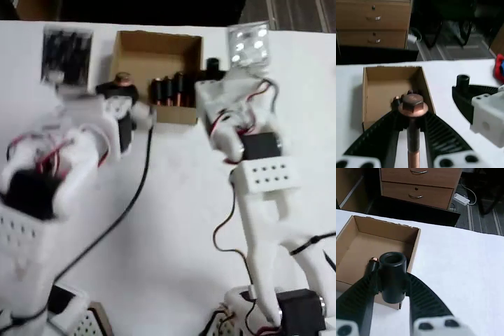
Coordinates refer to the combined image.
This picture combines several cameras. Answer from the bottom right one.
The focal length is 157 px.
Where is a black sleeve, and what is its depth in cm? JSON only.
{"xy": [392, 271], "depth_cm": 11.8}
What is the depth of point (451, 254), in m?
0.343
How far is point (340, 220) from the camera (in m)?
0.408
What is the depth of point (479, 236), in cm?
37.2
